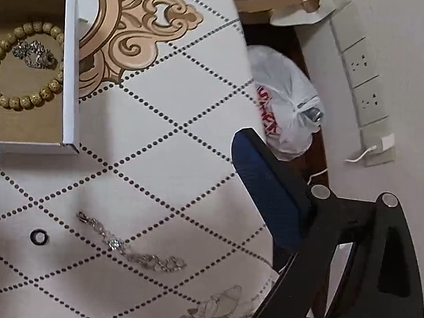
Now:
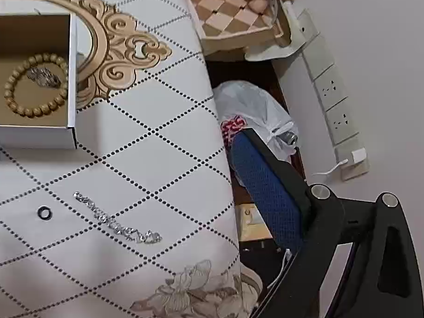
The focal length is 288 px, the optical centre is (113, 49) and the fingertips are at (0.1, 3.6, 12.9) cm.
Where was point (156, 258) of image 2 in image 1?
[178, 287]
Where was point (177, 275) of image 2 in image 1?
[201, 304]
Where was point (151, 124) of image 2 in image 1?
[177, 118]
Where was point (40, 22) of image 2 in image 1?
out of view
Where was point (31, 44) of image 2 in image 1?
[18, 10]
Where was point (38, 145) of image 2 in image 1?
[30, 150]
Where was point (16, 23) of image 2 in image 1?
out of view
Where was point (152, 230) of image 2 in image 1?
[175, 255]
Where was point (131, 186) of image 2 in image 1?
[151, 201]
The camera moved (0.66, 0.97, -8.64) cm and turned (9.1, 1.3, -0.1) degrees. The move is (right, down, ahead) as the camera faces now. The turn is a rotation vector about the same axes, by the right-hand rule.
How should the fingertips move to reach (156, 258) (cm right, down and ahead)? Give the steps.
Match in image 1: (178, 287)
Lens distortion: too large to triangulate
Estimated depth ~ 21.7 cm
Right of the camera ~ 4.0 cm
Down from the camera ~ 19.9 cm
From the fingertips = (right, down, depth) - fingertips = (4.0, 19.9, 21.7) - (0.1, 3.6, 12.9) = (3.9, 16.3, 8.8) cm
Between the fingers? no
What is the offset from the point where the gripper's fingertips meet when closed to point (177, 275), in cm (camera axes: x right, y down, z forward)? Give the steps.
Match in image 1: (201, 304)
Lens distortion: too large to triangulate
Estimated depth ~ 20.7 cm
Right of the camera ~ 6.1 cm
Down from the camera ~ 21.6 cm
From the fingertips = (right, down, depth) - fingertips = (6.1, 21.6, 20.7) - (0.1, 3.6, 12.9) = (6.0, 18.0, 7.8) cm
Between the fingers? no
